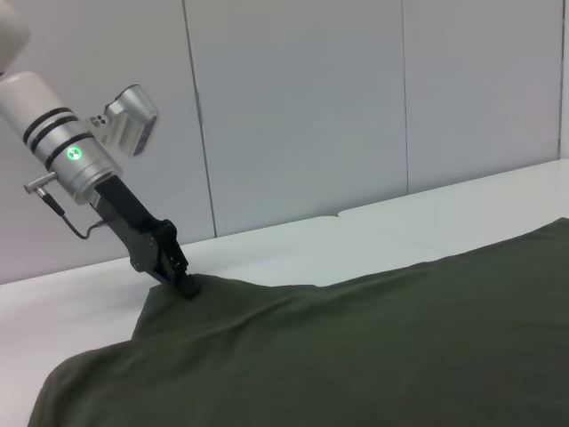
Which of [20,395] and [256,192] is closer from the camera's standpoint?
[20,395]

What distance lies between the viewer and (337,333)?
49.3cm

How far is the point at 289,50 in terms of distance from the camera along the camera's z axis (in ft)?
2.818

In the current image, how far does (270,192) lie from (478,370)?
53.9cm

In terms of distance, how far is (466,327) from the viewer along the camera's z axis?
482 millimetres

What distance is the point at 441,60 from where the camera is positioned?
99.1 cm

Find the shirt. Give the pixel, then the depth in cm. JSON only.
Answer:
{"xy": [356, 357], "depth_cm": 45.1}

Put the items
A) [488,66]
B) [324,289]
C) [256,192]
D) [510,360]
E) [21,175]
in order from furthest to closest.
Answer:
[488,66] > [256,192] > [21,175] > [324,289] > [510,360]

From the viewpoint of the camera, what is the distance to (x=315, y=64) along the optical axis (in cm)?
88.3

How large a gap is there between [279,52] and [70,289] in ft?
1.536

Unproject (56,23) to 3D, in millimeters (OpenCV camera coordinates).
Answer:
(-307, -252, 716)

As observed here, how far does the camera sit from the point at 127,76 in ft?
2.511

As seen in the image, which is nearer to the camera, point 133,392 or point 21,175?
point 133,392

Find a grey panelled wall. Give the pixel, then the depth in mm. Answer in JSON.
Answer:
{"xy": [294, 116], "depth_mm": 887}

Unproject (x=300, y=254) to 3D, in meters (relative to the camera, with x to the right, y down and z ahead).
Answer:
(0.015, 0.055, 0.738)

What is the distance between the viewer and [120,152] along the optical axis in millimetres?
783

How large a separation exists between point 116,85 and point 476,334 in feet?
1.884

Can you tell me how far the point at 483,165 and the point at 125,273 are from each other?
0.733m

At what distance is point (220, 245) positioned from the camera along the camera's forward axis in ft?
2.715
